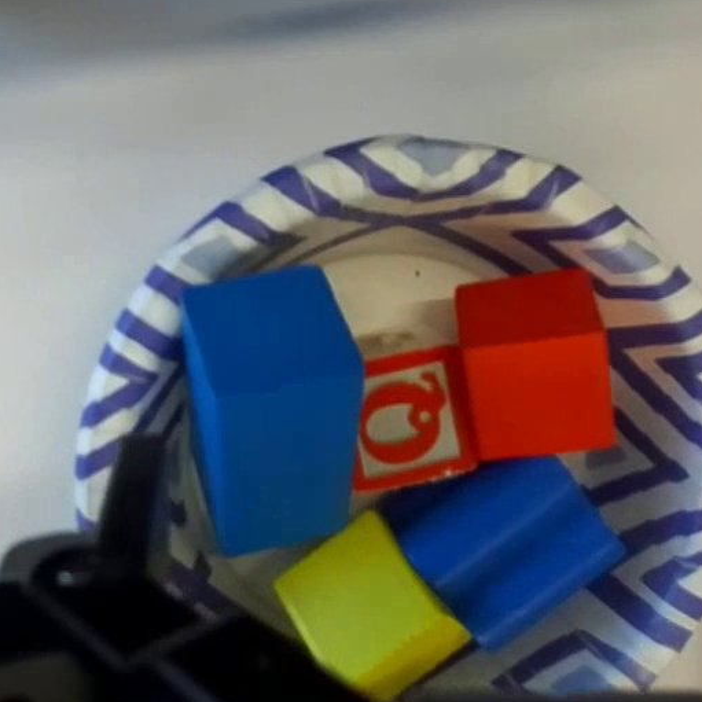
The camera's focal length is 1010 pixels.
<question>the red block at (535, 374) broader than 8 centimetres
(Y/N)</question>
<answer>N.</answer>
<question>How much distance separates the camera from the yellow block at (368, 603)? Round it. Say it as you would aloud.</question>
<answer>Twenty-four centimetres.</answer>
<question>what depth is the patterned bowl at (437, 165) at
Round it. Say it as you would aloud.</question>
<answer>Twenty-three centimetres.</answer>
